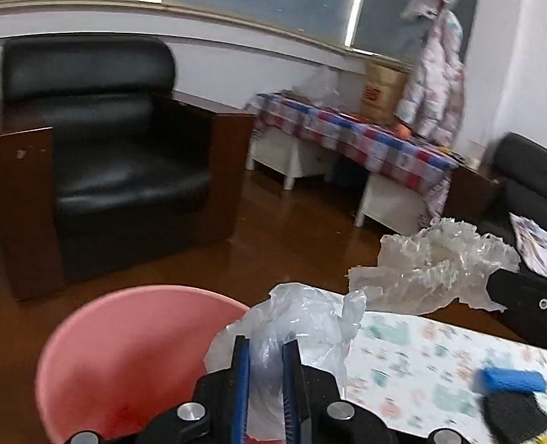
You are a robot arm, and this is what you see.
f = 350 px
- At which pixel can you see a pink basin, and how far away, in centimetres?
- x=127, y=368, 33.9cm
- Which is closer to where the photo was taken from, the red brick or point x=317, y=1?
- No red brick visible.
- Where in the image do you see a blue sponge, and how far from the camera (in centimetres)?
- x=512, y=380, 31.5cm
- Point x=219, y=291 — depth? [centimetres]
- Around 116.5cm.
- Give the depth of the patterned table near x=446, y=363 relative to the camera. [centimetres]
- Around 36.8cm.
